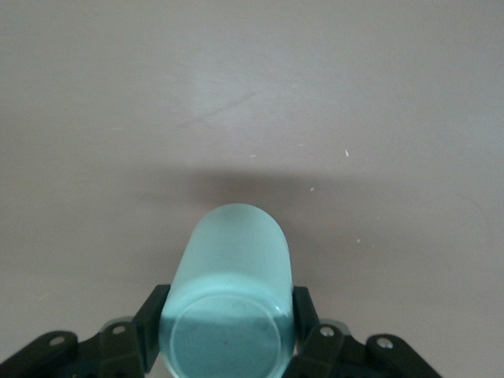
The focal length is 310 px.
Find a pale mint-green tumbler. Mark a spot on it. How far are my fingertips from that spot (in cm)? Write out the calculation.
Where the fingertips would meet: pixel (233, 301), depth ≈ 16.4 cm
Pale mint-green tumbler: pixel (226, 324), depth ≈ 11.7 cm
Ahead = object depth - fingertip depth = 11.7 - 16.4 = -4.7 cm
Right of the fingertips ≈ 0.0 cm
Down from the fingertips ≈ -0.8 cm
Distance = √(ahead² + right² + down²) = √((-4.7)² + 0.0² + (-0.8)²) = 4.8 cm
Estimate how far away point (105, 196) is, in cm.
27.1
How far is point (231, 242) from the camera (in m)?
0.150
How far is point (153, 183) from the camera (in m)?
0.269
